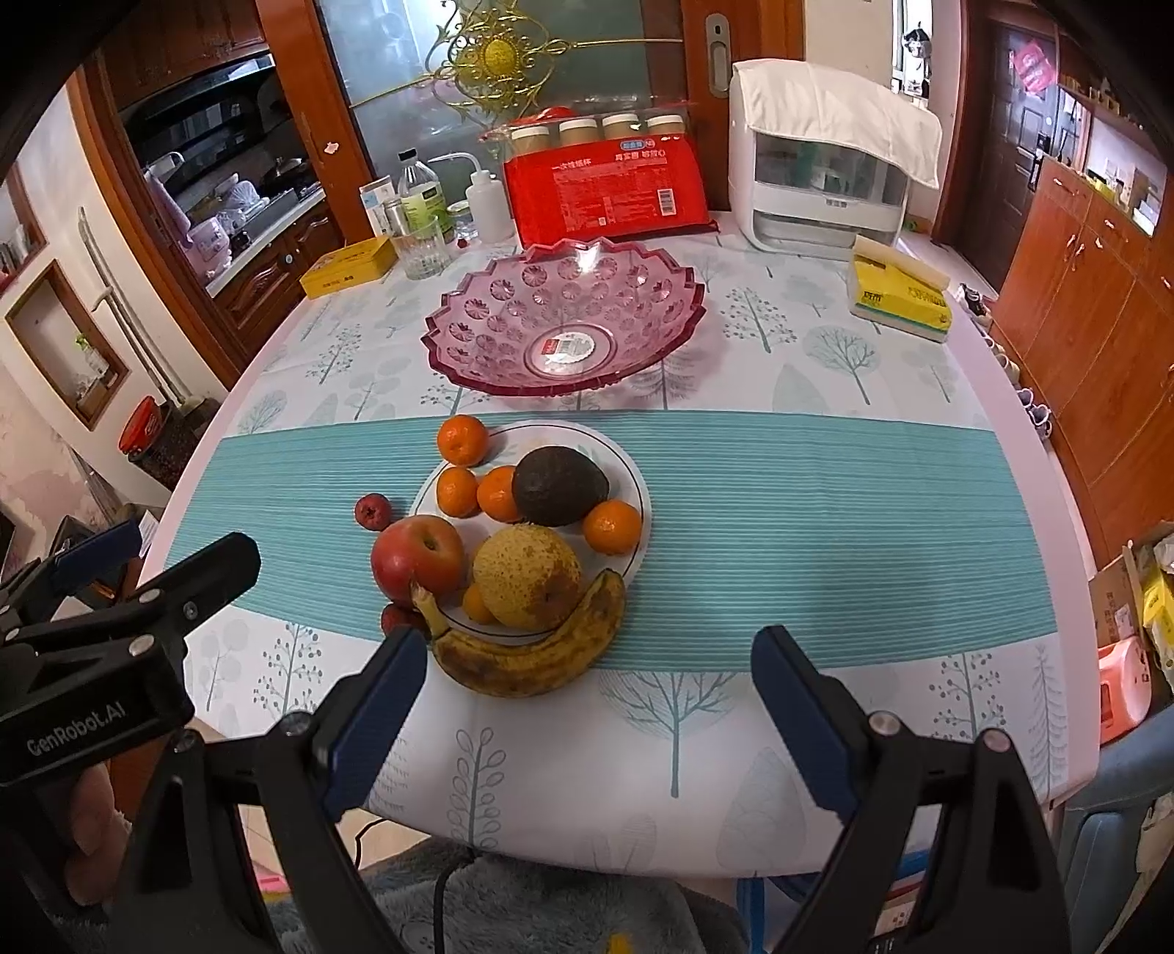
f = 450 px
### Measuring distance in pixels from the image's bottom edge, which of the dark avocado or the spotted banana is farther?
the dark avocado

### If this picture were rotated 90 degrees counterclockwise, which of the dark avocado or the spotted banana would be further left?
the dark avocado

